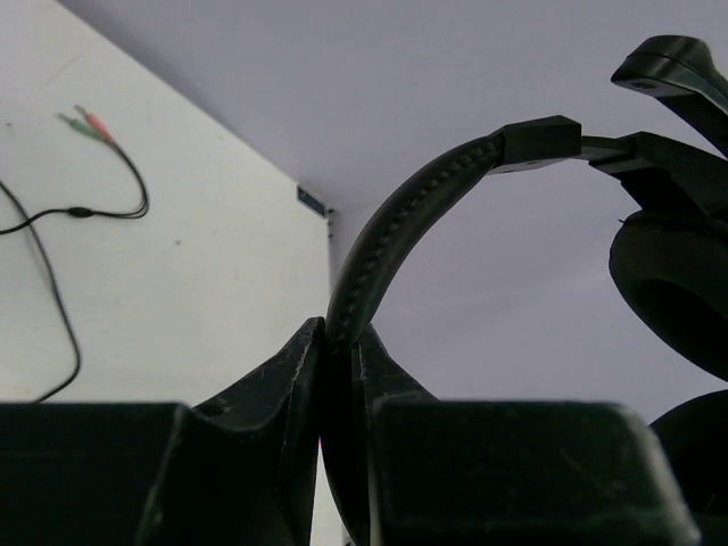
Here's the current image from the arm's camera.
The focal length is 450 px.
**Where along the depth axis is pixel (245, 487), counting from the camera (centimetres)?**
Maybe 5.7 centimetres.

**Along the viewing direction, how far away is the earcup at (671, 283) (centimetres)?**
It's roughly 14.1 centimetres from the lens.

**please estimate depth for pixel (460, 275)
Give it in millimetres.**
870 millimetres or so.

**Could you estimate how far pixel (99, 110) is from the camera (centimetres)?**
Close to 49.5 centimetres.

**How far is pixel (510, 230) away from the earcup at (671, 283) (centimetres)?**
It's about 73.8 centimetres.

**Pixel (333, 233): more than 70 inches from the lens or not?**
no

